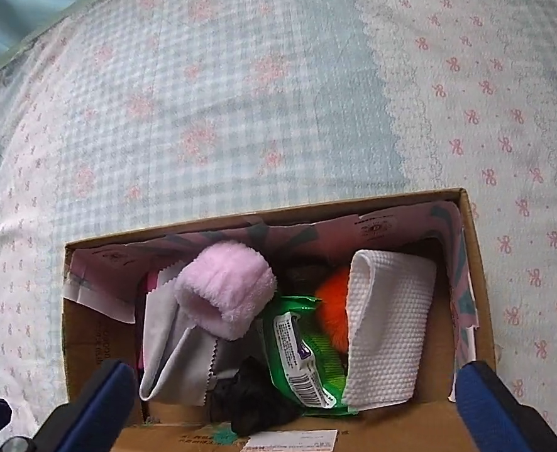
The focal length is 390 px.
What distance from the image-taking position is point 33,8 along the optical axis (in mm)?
795

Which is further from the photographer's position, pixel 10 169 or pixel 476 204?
pixel 10 169

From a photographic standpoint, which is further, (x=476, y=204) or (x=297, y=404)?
(x=476, y=204)

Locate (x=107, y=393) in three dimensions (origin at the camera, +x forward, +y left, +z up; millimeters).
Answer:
(90, 47, -44)

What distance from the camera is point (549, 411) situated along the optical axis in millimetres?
235

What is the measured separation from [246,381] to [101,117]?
39.3cm

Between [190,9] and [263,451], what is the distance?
0.520 metres

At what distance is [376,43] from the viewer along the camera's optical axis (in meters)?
0.366

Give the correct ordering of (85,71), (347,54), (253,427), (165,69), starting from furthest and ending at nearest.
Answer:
(85,71)
(165,69)
(347,54)
(253,427)

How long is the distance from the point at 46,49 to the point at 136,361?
59.1 centimetres

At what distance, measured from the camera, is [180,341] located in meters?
0.272

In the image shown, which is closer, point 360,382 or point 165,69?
point 360,382

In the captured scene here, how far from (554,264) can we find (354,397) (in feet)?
0.676

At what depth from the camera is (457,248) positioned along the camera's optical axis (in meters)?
0.240

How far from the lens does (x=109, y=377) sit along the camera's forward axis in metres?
0.094

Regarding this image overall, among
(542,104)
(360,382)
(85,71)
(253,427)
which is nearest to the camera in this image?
(360,382)

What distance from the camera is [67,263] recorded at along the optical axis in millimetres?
294

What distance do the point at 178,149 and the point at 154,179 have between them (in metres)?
0.041

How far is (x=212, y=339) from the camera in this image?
0.937 feet

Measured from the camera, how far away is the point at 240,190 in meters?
0.372

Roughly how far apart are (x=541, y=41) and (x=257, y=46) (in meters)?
0.320

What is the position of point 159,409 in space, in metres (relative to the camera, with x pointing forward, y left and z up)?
(0.337, 0.119, -0.178)

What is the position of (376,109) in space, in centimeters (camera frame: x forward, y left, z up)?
(35.0, -9.3, 11.2)
